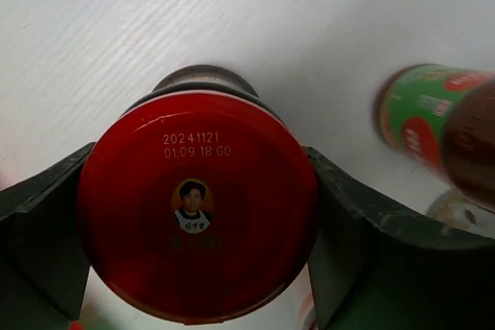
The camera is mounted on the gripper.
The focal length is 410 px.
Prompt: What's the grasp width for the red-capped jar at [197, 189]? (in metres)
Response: 0.063 metres

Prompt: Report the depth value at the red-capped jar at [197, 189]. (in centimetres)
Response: 10.4 centimetres

